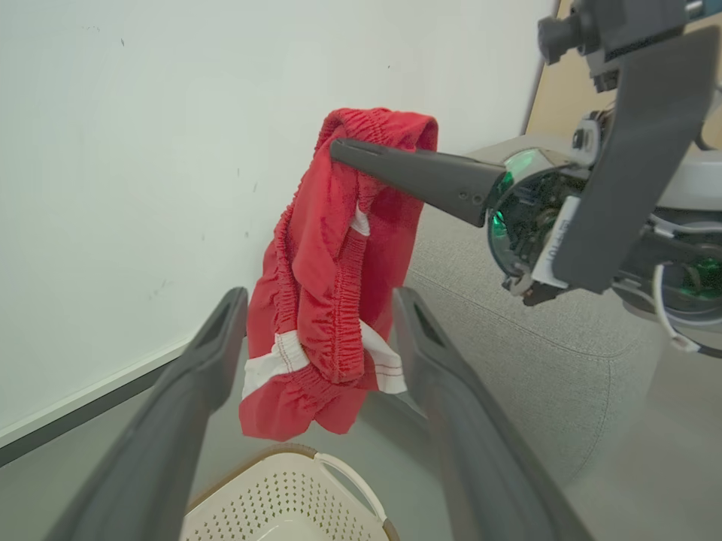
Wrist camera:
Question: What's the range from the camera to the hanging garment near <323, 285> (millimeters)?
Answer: 185 mm

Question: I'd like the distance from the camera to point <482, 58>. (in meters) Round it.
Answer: 1.15 m

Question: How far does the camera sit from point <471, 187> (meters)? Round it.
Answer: 0.17 m

